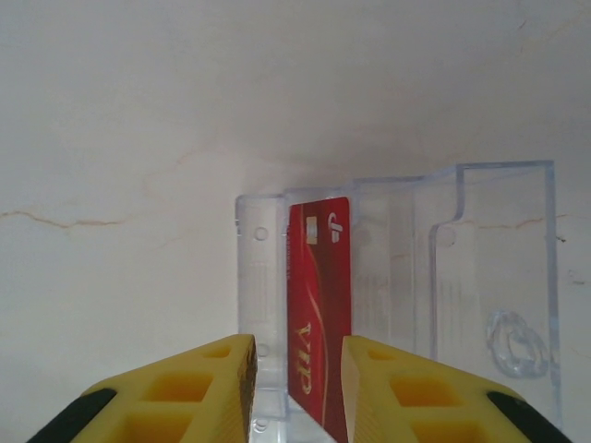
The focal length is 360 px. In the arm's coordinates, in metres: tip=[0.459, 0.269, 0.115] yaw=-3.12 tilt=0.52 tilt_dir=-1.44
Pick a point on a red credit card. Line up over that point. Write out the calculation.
Red credit card: at (319, 239)
Going straight down, the gripper lands at: (306, 312)
Error right in the image ≈ 0.005 m
Error up in the image ≈ 0.029 m
Image right, in the arm's axes = (cos(yaw), sin(yaw)) = (cos(-3.12), sin(-3.12)) = (-1.000, -0.022)
Image up, in the arm's axes = (-sin(yaw), cos(yaw)) = (0.022, -1.000)
Move = error right × image right + error up × image up = 0.005 × (-1.000, -0.022) + 0.029 × (0.022, -1.000) = (-0.004, -0.029) m
Target = tip + move = (0.459, 0.269) + (-0.004, -0.029) = (0.455, 0.240) m
Distance to move = √((-0.004)² + (-0.029)²) = 0.029 m
Lined up before moving (within 0.02 m)? 0.029 ≥ 0.02, so no
